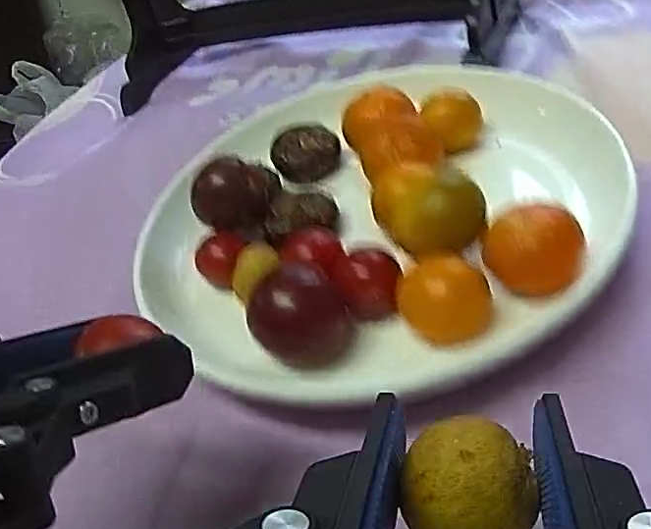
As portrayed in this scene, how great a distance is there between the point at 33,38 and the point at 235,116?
4.605ft

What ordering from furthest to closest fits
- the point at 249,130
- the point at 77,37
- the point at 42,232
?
the point at 77,37 > the point at 42,232 > the point at 249,130

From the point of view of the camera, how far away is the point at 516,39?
1.462ft

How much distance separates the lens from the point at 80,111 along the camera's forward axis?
58.2 cm

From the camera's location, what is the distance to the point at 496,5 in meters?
0.422

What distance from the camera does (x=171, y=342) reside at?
0.533 ft

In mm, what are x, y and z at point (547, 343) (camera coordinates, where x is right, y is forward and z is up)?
(92, 239, -34)

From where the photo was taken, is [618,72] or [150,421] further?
[618,72]

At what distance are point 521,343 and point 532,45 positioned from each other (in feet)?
1.046

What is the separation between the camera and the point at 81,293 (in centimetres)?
36.3

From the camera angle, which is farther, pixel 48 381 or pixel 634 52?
pixel 634 52

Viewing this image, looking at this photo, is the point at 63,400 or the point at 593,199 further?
the point at 593,199

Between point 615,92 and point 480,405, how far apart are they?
0.237 m

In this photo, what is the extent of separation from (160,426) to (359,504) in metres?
0.206

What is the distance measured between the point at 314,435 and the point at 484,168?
18.0 centimetres

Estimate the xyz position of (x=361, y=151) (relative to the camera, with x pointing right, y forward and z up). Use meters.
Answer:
(0.019, 0.332, 0.062)

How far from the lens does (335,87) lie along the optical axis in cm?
39.6

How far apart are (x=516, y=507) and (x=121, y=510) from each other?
0.202m

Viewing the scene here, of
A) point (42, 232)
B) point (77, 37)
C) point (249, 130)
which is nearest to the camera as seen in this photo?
point (249, 130)

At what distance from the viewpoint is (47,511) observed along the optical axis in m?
0.096

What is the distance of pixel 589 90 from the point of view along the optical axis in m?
0.357

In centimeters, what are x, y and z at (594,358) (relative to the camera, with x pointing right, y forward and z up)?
(10.8, 22.6, -3.9)

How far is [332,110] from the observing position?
39.4cm
